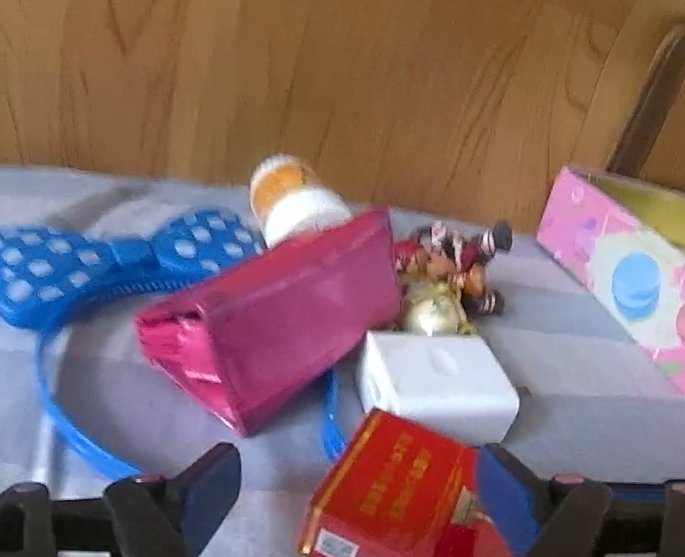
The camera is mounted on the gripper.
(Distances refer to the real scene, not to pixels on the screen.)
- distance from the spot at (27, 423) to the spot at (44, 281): 73 mm
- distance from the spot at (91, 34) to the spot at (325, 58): 170 mm
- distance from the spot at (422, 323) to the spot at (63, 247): 176 mm
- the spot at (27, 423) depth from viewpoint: 166 mm
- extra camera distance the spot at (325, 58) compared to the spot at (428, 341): 154 mm
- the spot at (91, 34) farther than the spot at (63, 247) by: 88 mm
